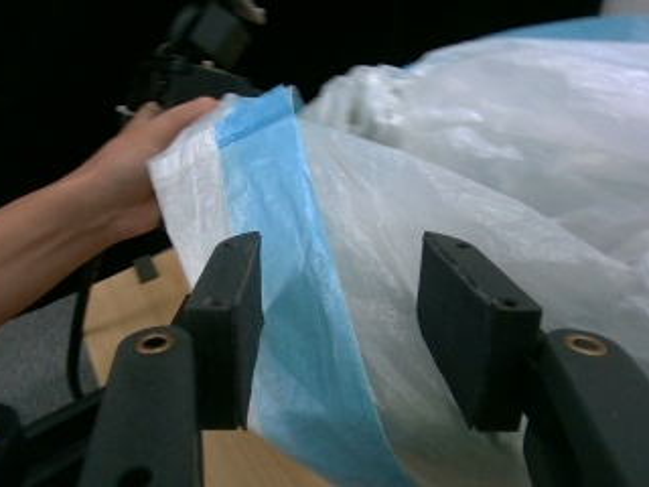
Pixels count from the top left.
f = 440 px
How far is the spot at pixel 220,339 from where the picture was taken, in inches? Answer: about 2.9 in
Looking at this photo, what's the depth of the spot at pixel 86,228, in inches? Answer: about 10.5 in
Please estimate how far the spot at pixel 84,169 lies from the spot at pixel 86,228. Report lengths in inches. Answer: about 1.4 in
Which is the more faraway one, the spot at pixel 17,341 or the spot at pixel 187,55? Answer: the spot at pixel 17,341
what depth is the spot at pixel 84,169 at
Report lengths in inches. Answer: about 10.4 in
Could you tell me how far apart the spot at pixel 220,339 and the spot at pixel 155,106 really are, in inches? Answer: about 10.4 in
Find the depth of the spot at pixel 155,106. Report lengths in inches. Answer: about 11.5 in
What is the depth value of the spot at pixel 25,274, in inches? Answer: about 10.2 in
